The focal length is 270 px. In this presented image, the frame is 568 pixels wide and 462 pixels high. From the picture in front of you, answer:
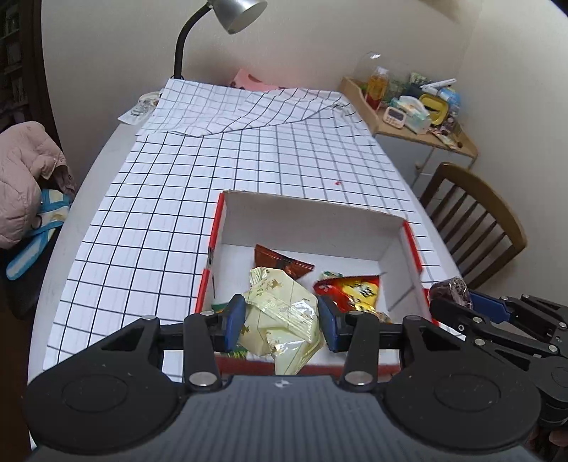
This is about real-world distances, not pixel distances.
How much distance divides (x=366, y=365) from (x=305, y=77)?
42.90 inches

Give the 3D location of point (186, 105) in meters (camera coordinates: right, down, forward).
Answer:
(-0.286, -0.400, 0.703)

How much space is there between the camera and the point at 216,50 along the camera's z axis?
78.1cm

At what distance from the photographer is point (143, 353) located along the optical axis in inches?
2.64

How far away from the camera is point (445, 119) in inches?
37.18

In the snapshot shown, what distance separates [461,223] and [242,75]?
1011 millimetres

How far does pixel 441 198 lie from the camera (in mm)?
934

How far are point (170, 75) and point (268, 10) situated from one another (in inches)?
17.22

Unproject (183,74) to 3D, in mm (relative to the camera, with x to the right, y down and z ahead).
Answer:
(-370, -616, 827)

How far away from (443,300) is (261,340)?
138 millimetres

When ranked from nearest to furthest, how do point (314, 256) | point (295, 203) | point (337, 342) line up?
point (337, 342), point (295, 203), point (314, 256)

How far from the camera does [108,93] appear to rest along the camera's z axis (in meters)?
0.780

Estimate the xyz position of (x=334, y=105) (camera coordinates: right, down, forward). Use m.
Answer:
(0.180, -0.445, 0.809)

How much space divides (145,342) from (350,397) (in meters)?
0.065

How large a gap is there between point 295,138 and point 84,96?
2.948 ft

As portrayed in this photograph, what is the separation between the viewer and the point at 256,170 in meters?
0.566

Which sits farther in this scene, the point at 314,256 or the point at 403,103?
the point at 403,103

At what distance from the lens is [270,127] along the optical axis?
710mm

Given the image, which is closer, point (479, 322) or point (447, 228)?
point (479, 322)

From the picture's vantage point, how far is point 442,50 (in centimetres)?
82.5

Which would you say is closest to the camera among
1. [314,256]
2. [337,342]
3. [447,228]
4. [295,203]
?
[337,342]

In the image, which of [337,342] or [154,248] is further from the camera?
[154,248]

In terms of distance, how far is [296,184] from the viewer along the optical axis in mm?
559
